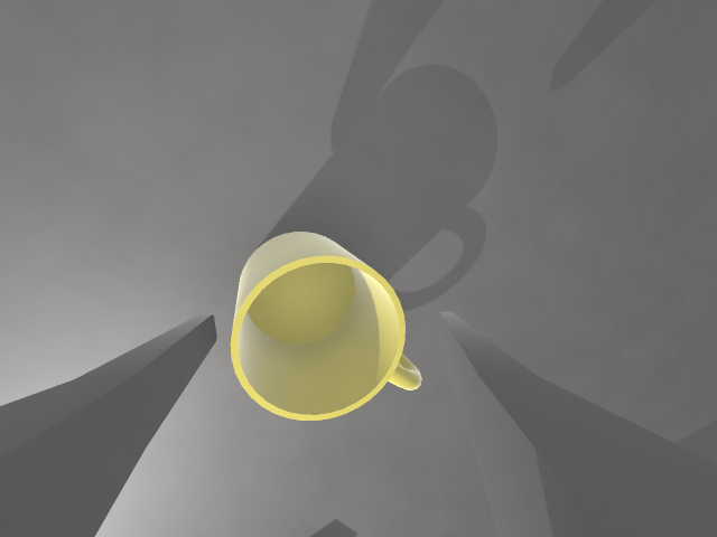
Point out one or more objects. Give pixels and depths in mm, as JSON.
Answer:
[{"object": "mug", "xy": [316, 329], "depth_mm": 237}]

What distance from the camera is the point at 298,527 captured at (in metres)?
0.272

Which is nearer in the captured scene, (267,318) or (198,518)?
(267,318)

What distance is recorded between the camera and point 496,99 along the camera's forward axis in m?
0.241

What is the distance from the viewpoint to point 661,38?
26.5cm

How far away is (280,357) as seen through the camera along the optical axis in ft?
0.688

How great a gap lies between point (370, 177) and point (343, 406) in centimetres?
13.7

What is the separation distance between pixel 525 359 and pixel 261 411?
0.211 meters

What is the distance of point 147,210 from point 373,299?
0.439ft

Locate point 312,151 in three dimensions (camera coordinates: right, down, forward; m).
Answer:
(-0.028, -0.070, 0.216)

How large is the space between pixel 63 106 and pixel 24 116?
0.059ft

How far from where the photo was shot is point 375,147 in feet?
0.741

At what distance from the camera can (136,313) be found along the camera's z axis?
0.687ft

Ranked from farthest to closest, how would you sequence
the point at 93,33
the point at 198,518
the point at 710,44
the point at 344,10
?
the point at 710,44 → the point at 198,518 → the point at 344,10 → the point at 93,33

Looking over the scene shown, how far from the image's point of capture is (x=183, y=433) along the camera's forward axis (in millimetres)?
232

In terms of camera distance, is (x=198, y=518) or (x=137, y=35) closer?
(x=137, y=35)

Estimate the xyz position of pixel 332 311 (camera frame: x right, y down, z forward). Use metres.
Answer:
(-0.017, 0.028, 0.238)

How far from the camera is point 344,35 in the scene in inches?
8.16
